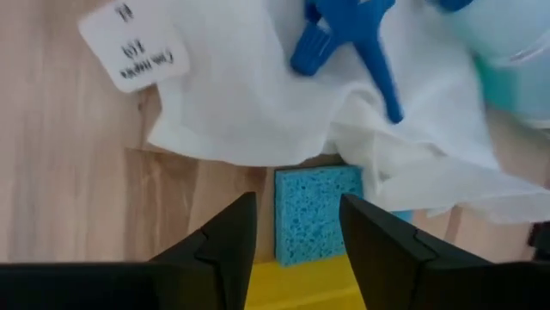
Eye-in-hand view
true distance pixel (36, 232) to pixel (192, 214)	8.1 centimeters.
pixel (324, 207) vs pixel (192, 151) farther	Pixel (324, 207).
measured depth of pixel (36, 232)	14.7 centimeters.
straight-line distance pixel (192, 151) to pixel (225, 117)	2.7 centimeters.
